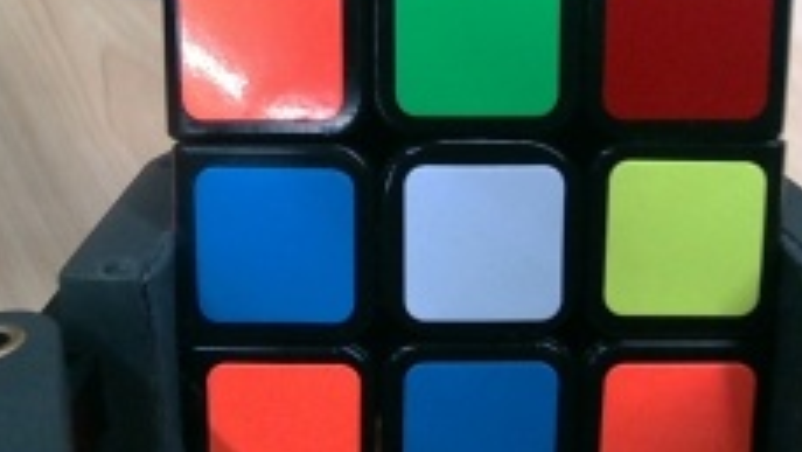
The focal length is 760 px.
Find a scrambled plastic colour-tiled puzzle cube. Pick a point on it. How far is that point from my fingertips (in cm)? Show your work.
Where the fingertips would meet: at (446, 191), depth ≈ 11.2 cm
Scrambled plastic colour-tiled puzzle cube: at (474, 103), depth ≈ 7.4 cm
Ahead = object depth - fingertip depth = 7.4 - 11.2 = -3.8 cm
Right of the fingertips ≈ 0.0 cm
Down from the fingertips ≈ -1.1 cm
Distance = √(ahead² + right² + down²) = √((-3.8)² + 0.0² + (-1.1)²) = 4.0 cm
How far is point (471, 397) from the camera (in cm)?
7.7
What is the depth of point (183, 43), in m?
0.074
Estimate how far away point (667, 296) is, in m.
0.076
